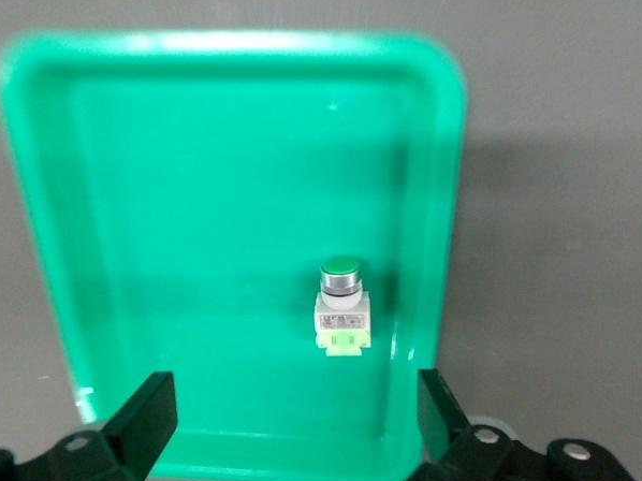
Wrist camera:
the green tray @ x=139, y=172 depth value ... 27.6 cm
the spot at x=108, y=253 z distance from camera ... 30.0 cm
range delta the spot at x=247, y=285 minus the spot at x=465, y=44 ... 6.7 cm
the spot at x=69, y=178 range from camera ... 27.6 cm
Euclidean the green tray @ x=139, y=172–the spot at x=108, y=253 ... 6.8 cm
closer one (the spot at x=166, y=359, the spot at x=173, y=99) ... the spot at x=173, y=99
